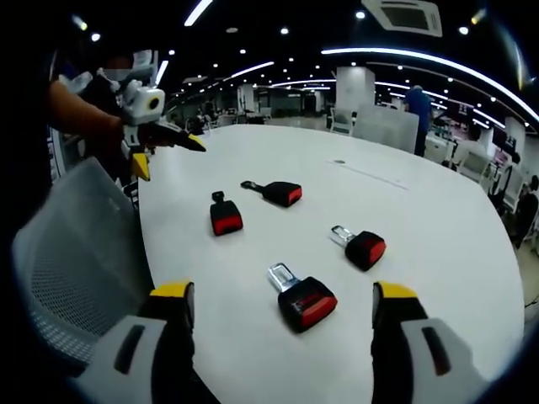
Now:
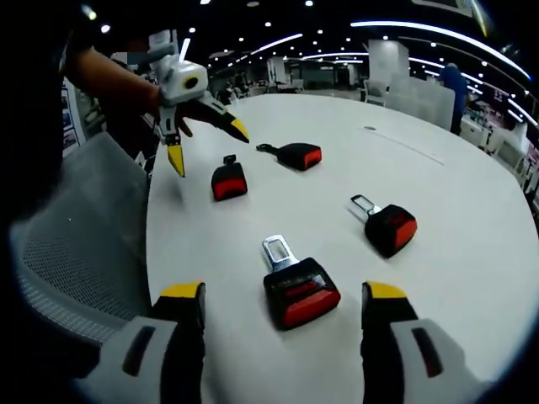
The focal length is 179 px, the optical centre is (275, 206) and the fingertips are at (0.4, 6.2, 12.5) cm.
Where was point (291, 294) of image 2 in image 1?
[302, 303]
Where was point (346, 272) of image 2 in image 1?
[336, 284]
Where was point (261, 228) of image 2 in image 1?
[260, 258]
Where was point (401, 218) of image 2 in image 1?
[372, 241]
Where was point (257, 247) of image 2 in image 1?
[263, 273]
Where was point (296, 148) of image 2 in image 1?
[279, 187]
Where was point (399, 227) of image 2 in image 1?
[372, 248]
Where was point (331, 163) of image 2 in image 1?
[310, 198]
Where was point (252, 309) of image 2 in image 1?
[268, 321]
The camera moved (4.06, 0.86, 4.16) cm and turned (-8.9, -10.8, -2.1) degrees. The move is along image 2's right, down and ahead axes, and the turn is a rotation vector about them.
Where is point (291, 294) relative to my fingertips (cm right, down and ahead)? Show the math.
In image 1: (302, 303)
Lens distortion: noticeable, but triangulation still works here
With the camera's turn undone = (302, 303) rotated by (8.9, 10.8, 2.1) degrees = (332, 274)
Shift in x = 332 − 291 = 41 px
Pixels from centre = 332 − 275 = 57 px
Depth = (focal length × move right − pixels from centre × move ahead) ÷ shift = (179 × 4.06 − 57 × 4.16) ÷ 41 = (726.74 − 237.12) ÷ 41 = 489.62 ÷ 41 = 11.9 cm
Right of the camera ≈ 1.2 cm
Down from the camera ≈ 6.4 cm
From the fingertips = (right, down, depth) − fingertips = (1.2, 6.4, 11.9) − (0.4, 6.2, 12.5) = (0.8, 0.2, -0.6) cm
Is that point where the fingertips would close? yes
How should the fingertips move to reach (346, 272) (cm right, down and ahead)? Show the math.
In image 1: (336, 284)
Lens distortion: noticeable, but triangulation still works here
With the camera's turn undone = (336, 284) rotated by (8.9, 10.8, 2.1) degrees = (369, 261)
Shift in x = 369 − 346 = 23 px
Pixels from centre = 369 − 275 = 94 px
Depth = (focal length × move right − pixels from centre × move ahead) ÷ shift = (179 × 4.06 − 94 × 4.16) ÷ 23 = (726.74 − 391.04) ÷ 23 = 335.7 ÷ 23 = 14.6 cm
Right of the camera ≈ 6.5 cm
Down from the camera ≈ 6.0 cm
From the fingertips = (right, down, depth) − fingertips = (6.5, 6.0, 14.6) − (0.4, 6.2, 12.5) = (6.1, -0.2, 2.1) cm
Is that point where the fingertips would close? no
